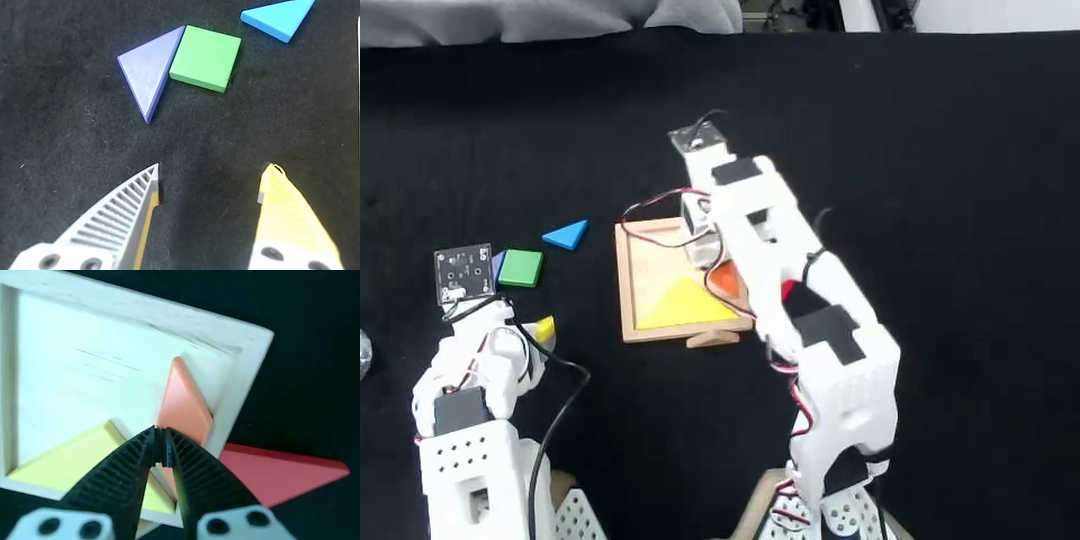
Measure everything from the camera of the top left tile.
The physical width of the green square at (205, 57) comes out to 3.7cm.
Going straight from the blue triangle at (278, 17) to the green square at (205, 57) covers 5.4cm.
